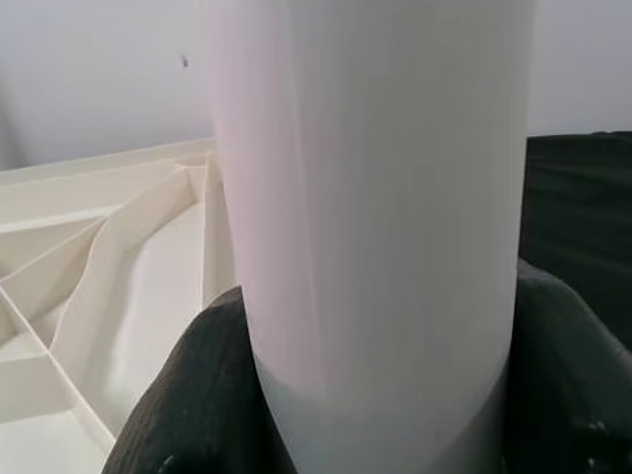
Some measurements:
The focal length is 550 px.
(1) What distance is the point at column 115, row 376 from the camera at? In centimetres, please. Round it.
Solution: Depth: 31 cm.
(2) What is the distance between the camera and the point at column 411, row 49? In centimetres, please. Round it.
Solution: Roughly 5 cm.
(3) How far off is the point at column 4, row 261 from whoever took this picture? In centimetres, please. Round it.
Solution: Maybe 40 cm.
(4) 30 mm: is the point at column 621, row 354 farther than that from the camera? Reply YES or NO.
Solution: YES
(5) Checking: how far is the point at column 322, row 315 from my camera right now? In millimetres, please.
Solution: Roughly 58 mm from the viewpoint.
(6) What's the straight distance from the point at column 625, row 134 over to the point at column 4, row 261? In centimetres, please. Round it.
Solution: That's roughly 55 cm.
